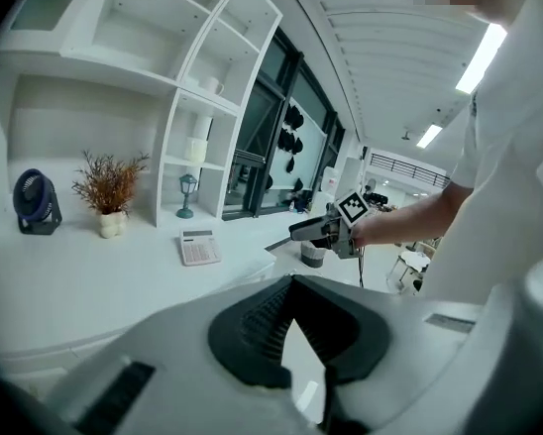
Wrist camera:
What is the depth value of the point at column 250, row 98? (Unit: m) Number only.
1.27
is the calculator closer than 1.1 m to the camera
Yes or no?
yes
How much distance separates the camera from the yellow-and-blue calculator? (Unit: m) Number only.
no yellow-and-blue calculator in this image
